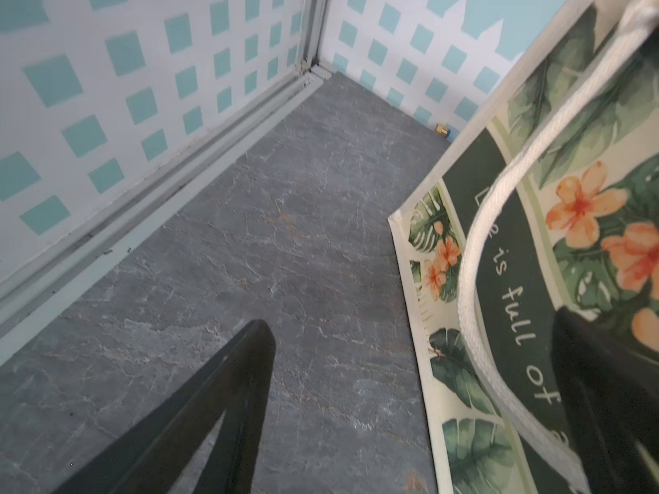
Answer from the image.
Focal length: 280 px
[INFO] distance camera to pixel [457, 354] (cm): 24
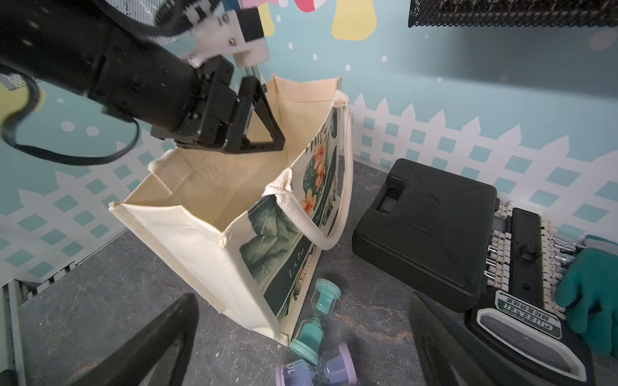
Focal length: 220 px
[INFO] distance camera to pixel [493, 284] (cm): 34
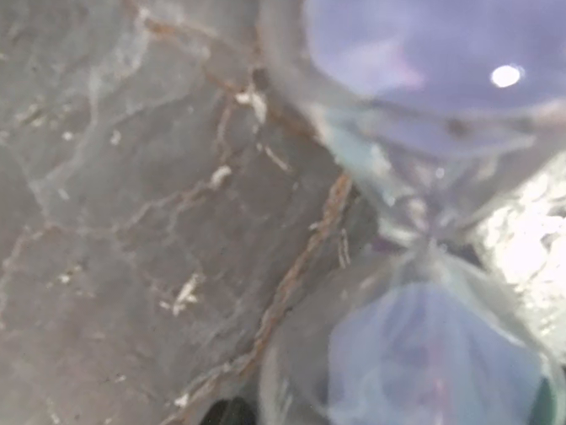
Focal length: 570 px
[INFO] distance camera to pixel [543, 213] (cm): 9
